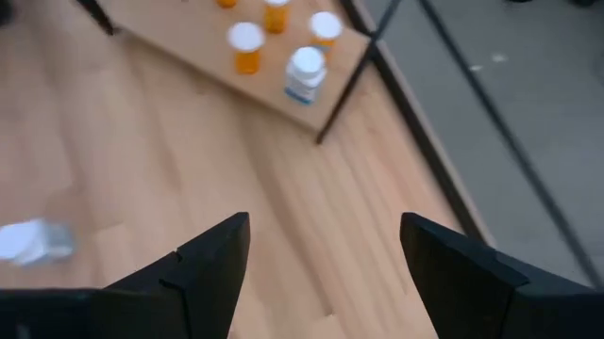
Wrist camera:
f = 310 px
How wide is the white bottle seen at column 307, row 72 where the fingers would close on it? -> 5.1 centimetres.
